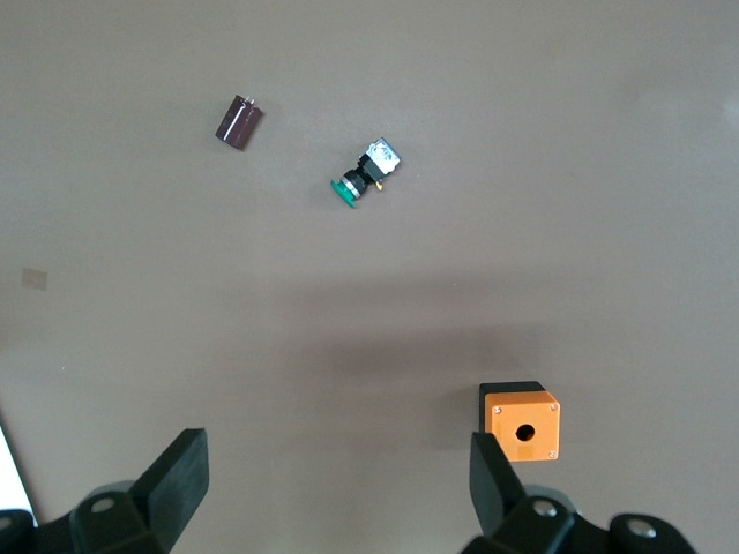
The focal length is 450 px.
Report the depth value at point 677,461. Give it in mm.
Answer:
581 mm
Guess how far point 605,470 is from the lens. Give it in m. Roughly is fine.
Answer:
0.58 m
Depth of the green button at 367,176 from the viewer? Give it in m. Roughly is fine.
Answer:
0.50 m
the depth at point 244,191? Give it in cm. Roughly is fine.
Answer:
52 cm
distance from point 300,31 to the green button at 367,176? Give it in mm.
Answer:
176 mm
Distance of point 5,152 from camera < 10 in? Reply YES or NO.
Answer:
NO
